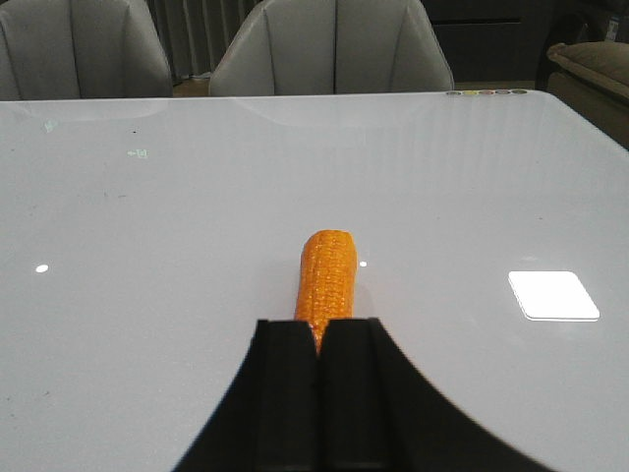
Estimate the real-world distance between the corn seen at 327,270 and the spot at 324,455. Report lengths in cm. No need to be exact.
26 cm

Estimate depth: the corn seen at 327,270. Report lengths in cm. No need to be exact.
34 cm

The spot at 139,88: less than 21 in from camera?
no

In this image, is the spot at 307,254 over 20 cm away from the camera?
yes

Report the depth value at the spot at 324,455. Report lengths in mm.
79 mm

